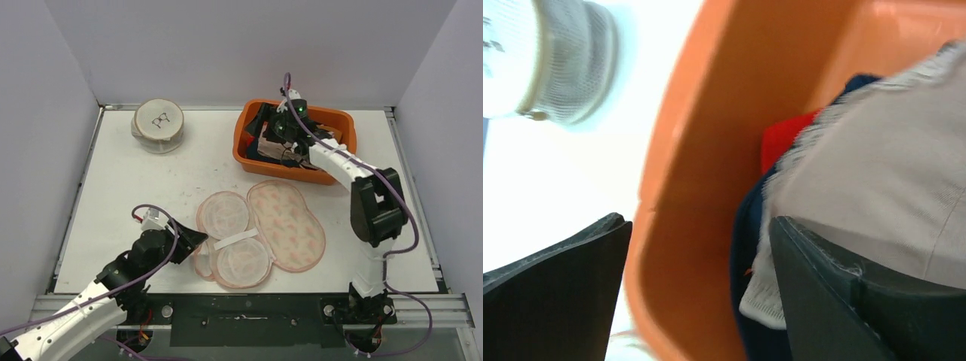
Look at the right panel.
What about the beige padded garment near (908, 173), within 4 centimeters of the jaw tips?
No
